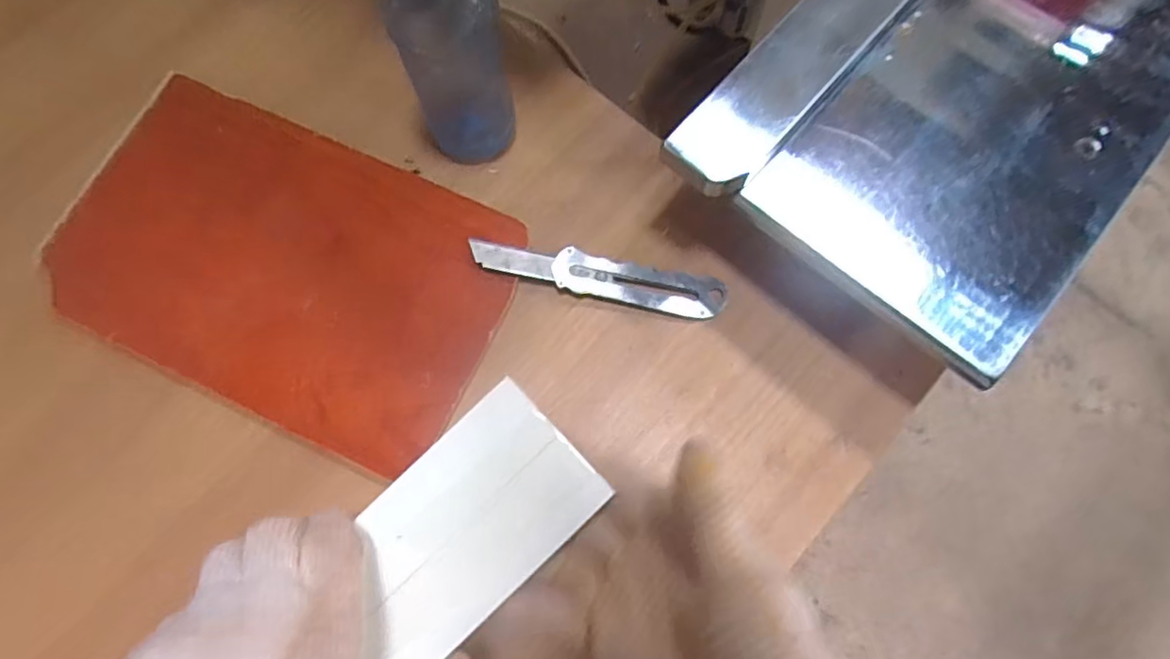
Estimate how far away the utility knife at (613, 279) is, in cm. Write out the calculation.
Opposite edges: (469, 246), (725, 305)
True size across the line of sight ≈ 18.4 cm
Apparent size = √((725 − 469)² + (305 − 246)²) = 263 px
Focal length ≈ 650 px
Distance from the camera = focal length × true size ÷ apparent size = 650 × 18.4 ÷ 263 = 45.5 cm
